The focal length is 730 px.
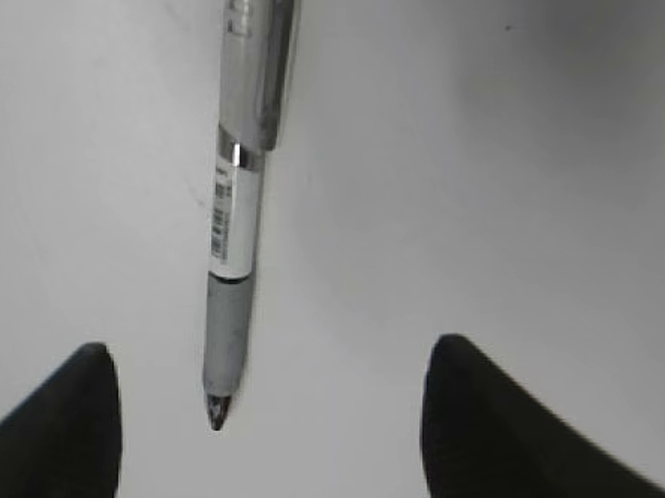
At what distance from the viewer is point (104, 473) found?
10.9cm

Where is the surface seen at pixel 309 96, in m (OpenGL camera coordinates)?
(-0.006, 0.037, -0.179)

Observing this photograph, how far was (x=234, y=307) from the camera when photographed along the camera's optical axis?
19.7 cm

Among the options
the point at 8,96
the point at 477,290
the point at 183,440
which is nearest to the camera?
the point at 8,96

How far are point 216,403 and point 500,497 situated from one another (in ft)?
0.45

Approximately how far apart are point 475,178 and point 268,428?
0.324 feet

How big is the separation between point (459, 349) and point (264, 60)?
0.290 feet

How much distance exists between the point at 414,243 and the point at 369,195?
1.9 cm

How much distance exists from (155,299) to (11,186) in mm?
49

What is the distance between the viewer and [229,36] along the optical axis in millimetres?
167

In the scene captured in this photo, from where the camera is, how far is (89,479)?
10.1 cm

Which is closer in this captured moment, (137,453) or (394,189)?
(394,189)

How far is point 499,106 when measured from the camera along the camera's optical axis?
7.14 inches

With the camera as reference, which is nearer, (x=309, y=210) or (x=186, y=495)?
(x=309, y=210)

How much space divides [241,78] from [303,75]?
15mm

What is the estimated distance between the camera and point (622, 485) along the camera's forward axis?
80 millimetres

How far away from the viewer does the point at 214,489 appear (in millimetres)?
237

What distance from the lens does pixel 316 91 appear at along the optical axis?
0.18 meters

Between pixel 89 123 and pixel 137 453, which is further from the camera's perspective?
pixel 137 453

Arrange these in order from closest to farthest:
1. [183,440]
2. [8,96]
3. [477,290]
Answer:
1. [8,96]
2. [477,290]
3. [183,440]

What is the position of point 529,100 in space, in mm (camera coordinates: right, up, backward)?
(47, 36, -181)

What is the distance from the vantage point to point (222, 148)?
0.18 metres

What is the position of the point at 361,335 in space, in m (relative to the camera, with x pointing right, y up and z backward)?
(0.008, -0.025, -0.211)
